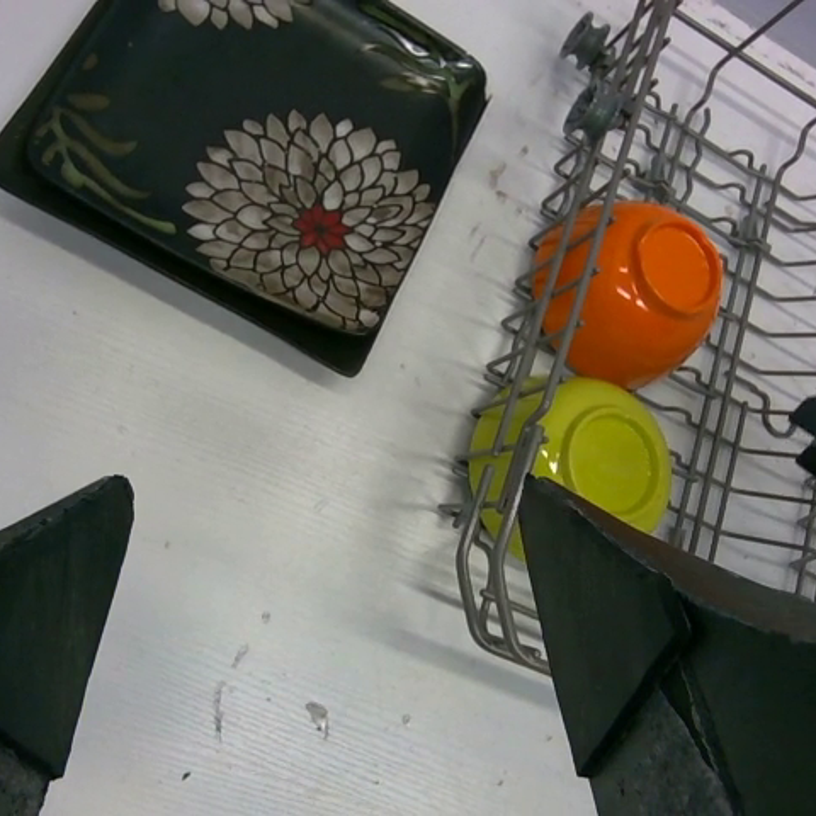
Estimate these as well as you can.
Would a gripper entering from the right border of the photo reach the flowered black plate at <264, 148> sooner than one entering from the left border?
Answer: no
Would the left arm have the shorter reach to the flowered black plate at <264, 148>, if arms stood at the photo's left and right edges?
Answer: yes
